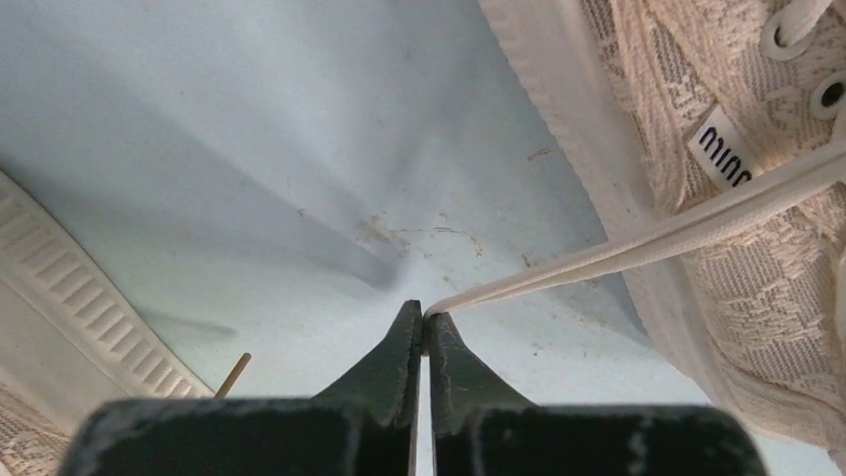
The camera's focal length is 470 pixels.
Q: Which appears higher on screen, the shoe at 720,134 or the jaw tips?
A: the shoe at 720,134
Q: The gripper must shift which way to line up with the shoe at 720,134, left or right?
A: right
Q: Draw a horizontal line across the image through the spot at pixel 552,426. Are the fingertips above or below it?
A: above
